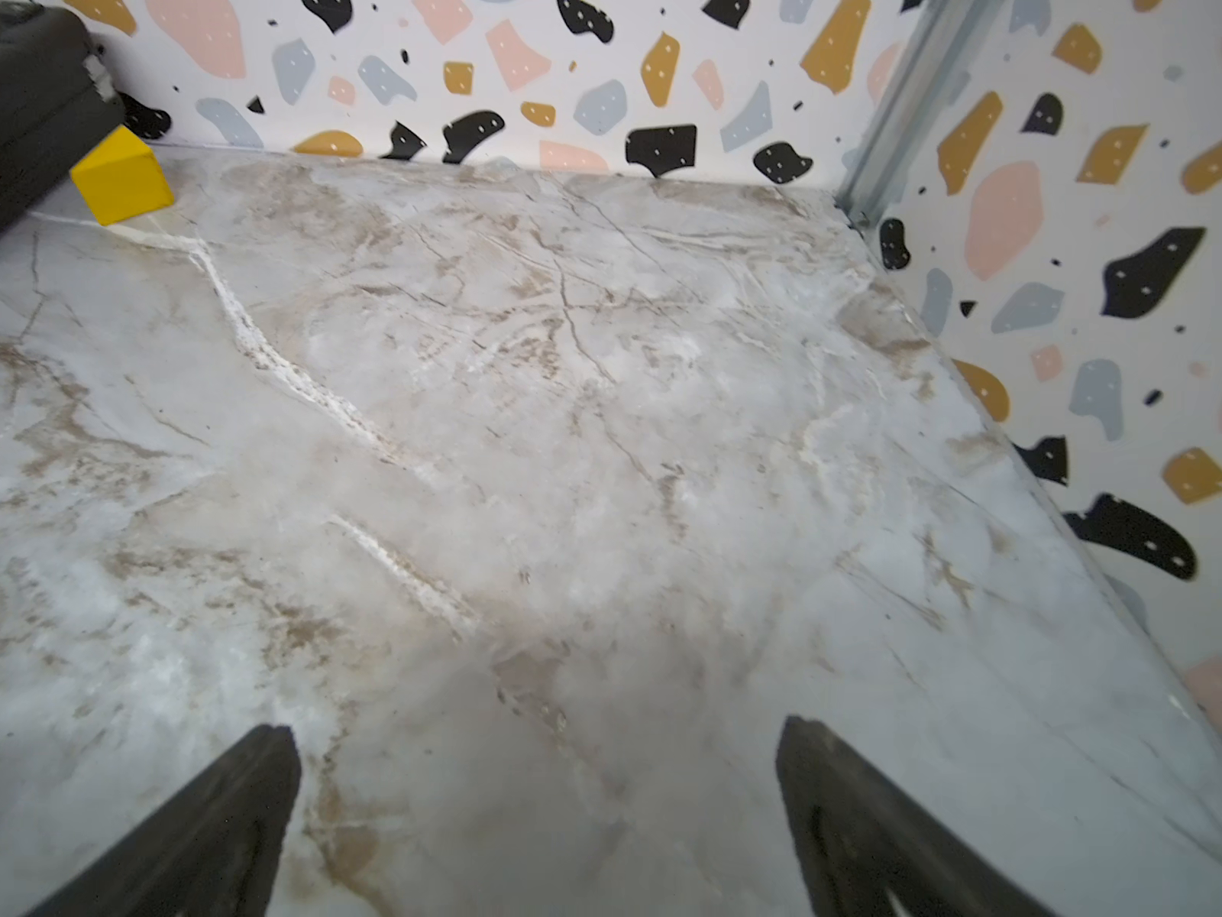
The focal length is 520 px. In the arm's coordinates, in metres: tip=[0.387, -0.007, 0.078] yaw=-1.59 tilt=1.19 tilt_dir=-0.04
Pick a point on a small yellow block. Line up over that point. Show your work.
Small yellow block: pixel (124, 186)
Spot straight below the gripper: (527, 815)
Gap right in the image: about -0.236 m
Gap up in the image: about 0.271 m
Image right, in the arm's axes = (cos(yaw), sin(yaw)) = (cos(-1.59), sin(-1.59)) = (-0.019, -1.000)
Image up, in the arm's axes = (-sin(yaw), cos(yaw)) = (1.000, -0.019)
Move = gap right * image right + gap up * image up = -0.236 * (-0.019, -1.000) + 0.271 * (1.000, -0.019) = (0.275, 0.231) m
Target = tip + move = (0.387, -0.007) + (0.275, 0.231) = (0.662, 0.224) m
Length of the move = sqrt(0.275^2 + 0.231^2) = 0.359 m
Already lined up (within 0.02 m)? 0.359 >= 0.02, so no
